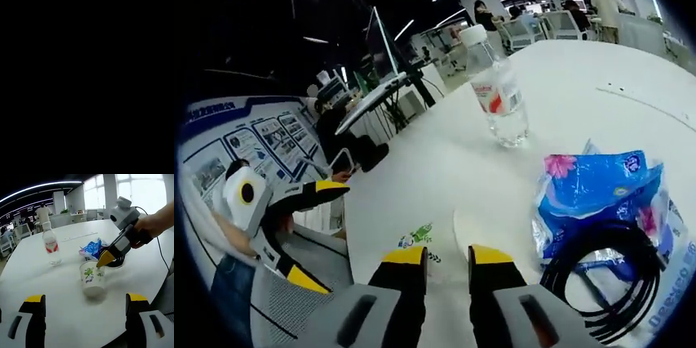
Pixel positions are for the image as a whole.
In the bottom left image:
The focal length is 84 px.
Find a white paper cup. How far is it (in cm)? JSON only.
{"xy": [93, 277], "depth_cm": 19.7}
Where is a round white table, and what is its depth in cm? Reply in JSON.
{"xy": [55, 295], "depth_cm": 21.8}
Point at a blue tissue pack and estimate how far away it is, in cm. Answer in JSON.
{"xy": [92, 248], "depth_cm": 35.9}
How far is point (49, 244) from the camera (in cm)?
28.2
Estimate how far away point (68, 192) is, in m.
4.71
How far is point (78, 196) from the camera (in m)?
4.12
